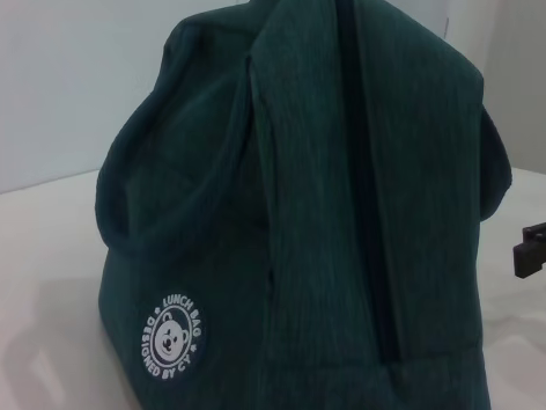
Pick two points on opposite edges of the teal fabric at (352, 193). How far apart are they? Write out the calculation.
Physical size: about 18.5 cm
Endpoints: (97, 193), (503, 193)
Size in the image = 503 - 97 = 406 px
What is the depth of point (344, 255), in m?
0.252
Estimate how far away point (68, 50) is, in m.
0.592
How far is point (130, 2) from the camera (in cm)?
63.4
